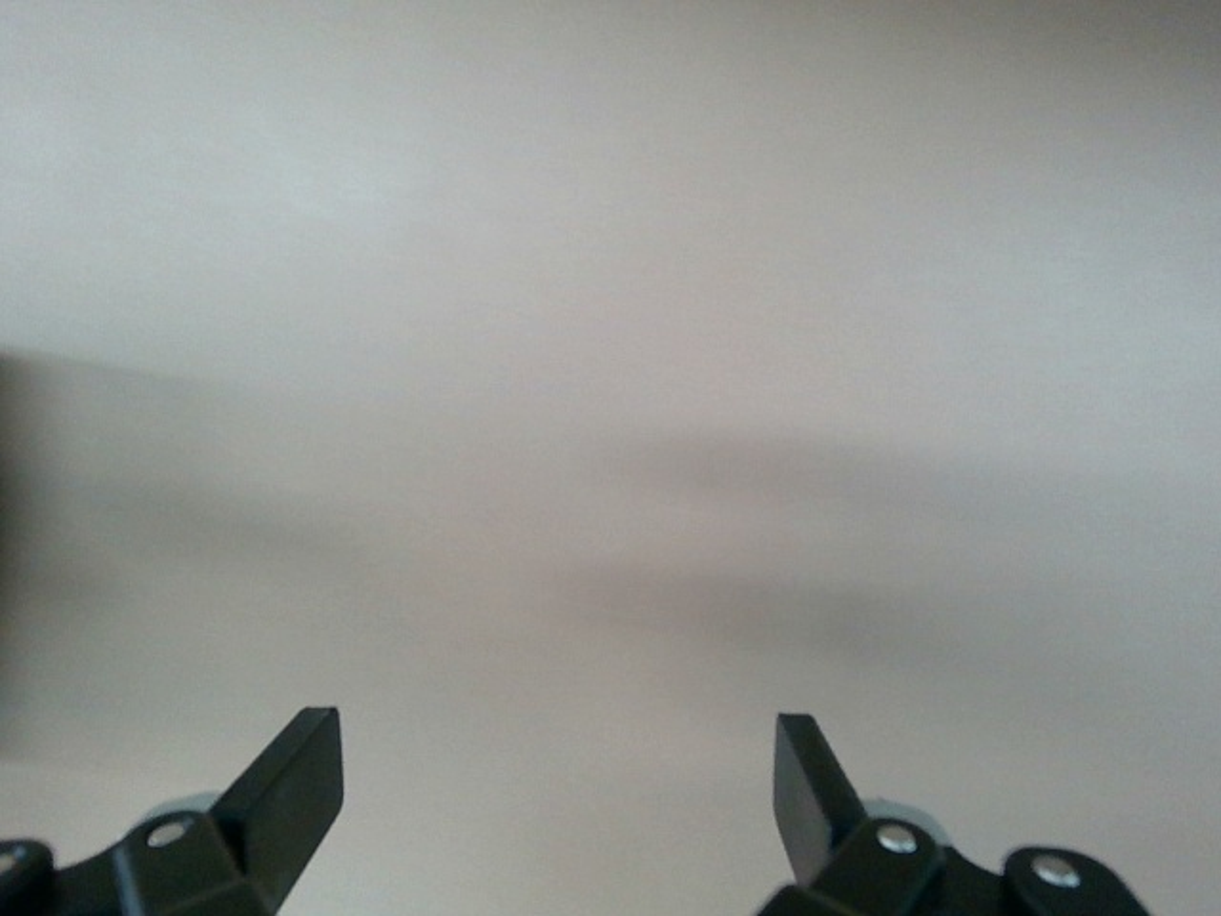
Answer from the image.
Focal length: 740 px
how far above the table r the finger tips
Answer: about 25.7 cm
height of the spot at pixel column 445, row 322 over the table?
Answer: about 0.0 cm
